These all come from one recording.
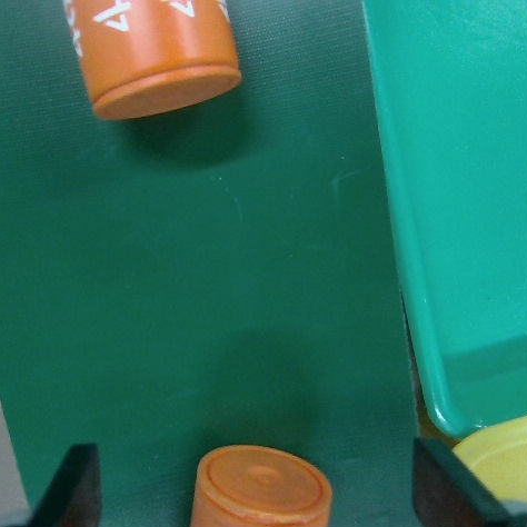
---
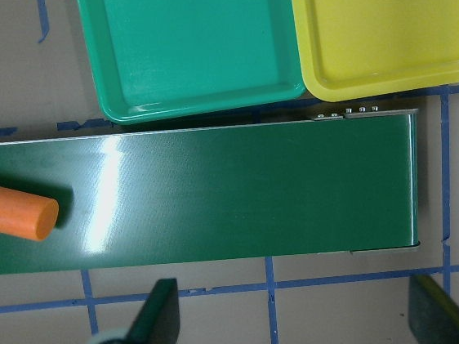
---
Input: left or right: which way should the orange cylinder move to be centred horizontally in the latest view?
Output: right
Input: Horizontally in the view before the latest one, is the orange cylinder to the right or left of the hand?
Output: left
